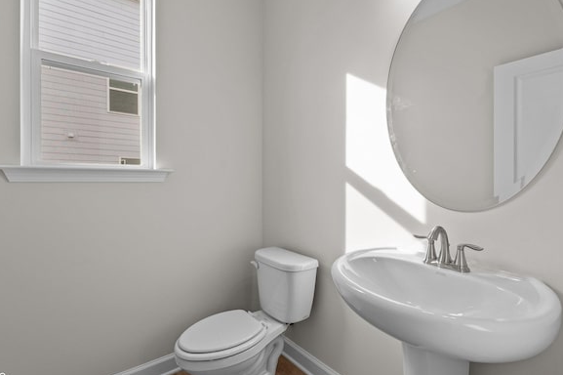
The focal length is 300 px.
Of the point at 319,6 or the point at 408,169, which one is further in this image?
the point at 319,6

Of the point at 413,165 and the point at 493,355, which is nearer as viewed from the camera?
the point at 493,355

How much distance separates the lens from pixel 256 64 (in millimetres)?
2127

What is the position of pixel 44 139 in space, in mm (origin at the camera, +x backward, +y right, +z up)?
(-1486, -1148, 234)

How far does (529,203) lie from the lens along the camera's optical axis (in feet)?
3.16

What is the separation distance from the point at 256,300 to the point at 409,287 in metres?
1.28

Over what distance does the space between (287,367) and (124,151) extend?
1.60 meters

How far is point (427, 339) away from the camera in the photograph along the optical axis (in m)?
0.72

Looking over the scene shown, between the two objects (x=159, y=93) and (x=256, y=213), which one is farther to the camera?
(x=256, y=213)

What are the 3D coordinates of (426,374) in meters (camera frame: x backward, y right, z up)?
(-0.99, 0.48, -0.62)

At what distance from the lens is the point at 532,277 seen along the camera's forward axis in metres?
0.93

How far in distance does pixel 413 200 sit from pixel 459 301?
42 cm

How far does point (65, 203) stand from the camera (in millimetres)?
1494

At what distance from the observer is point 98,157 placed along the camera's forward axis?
1.63 m

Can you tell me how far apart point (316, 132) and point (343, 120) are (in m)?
0.20

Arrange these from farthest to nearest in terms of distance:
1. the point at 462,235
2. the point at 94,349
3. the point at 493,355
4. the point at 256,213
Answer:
the point at 256,213 > the point at 94,349 > the point at 462,235 > the point at 493,355

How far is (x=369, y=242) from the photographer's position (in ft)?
4.75

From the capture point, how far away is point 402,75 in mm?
1299

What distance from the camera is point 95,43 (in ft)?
5.33

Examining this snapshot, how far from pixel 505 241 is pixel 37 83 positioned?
6.83 feet

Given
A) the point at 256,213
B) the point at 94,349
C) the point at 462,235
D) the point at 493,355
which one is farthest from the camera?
the point at 256,213

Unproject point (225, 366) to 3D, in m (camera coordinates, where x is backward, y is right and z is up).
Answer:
(-1.33, -0.24, -0.78)

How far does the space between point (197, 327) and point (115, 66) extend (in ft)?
4.77
